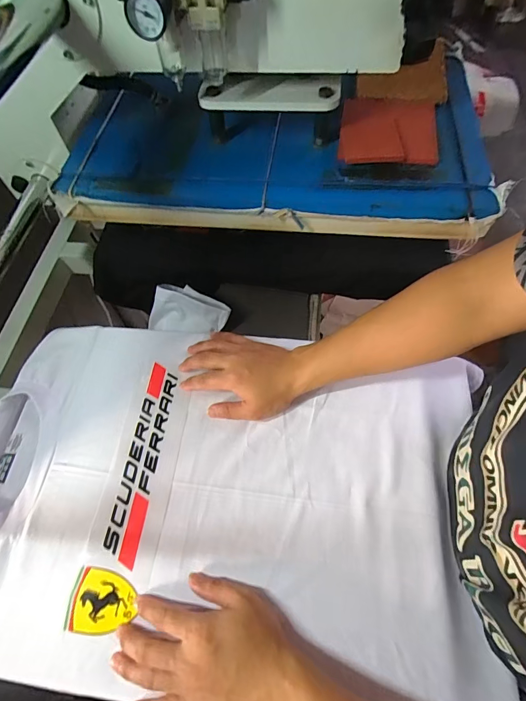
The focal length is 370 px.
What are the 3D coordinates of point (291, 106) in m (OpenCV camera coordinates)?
(0.037, -0.315, 0.473)

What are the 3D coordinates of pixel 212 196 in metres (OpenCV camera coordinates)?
(-0.070, -0.211, 0.497)

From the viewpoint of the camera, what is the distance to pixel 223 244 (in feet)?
1.85

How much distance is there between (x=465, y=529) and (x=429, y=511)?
0.05 meters

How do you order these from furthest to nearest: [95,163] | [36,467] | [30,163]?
1. [30,163]
2. [95,163]
3. [36,467]

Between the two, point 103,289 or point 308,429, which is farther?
point 103,289

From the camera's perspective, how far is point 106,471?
1.451ft

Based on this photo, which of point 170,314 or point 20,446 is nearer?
point 20,446

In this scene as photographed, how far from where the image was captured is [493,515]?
30.9cm

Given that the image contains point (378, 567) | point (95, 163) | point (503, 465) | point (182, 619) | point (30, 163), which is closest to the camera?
point (503, 465)

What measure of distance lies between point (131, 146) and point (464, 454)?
23.23 inches

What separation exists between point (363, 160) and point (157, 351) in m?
0.38

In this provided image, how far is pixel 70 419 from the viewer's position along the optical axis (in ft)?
1.57

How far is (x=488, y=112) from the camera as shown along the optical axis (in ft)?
3.99

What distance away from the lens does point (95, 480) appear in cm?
43.7

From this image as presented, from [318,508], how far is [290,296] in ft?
1.23

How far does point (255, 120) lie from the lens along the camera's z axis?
1.665 ft

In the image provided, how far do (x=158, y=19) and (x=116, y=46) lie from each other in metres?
0.13

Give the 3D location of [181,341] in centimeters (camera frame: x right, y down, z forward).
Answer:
(-11.8, -1.3, 52.6)

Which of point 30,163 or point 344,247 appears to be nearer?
point 344,247

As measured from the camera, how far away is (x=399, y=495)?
0.42m

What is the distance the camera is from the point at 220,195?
0.50 meters

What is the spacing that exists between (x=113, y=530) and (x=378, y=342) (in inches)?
14.23
